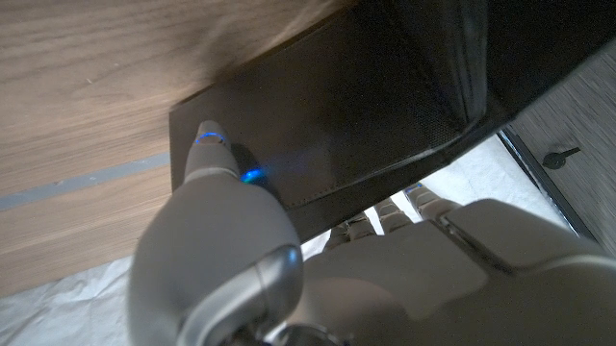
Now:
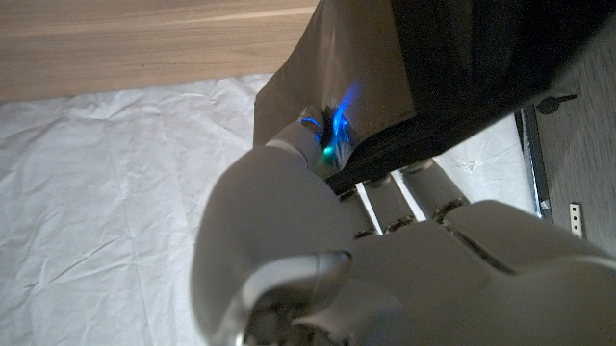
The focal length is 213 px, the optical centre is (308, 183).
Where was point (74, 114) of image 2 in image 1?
[57, 302]
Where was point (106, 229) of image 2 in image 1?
out of view
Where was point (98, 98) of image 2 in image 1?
[89, 274]
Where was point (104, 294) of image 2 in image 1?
out of view
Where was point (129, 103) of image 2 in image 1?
[122, 273]
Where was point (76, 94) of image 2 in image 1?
[65, 276]
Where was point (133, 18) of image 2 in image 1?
[124, 211]
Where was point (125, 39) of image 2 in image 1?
[116, 227]
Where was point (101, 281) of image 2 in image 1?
out of view
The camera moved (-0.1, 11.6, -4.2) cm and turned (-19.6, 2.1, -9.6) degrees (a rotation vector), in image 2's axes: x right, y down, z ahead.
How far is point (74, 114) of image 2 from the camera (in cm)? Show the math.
Match in image 1: (57, 302)
Lens distortion: small, but non-square pixels can throw off triangulation
Depth: about 45.8 cm
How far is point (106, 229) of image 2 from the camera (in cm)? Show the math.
Match in image 1: out of view, so can't triangulate
Depth: about 46.1 cm
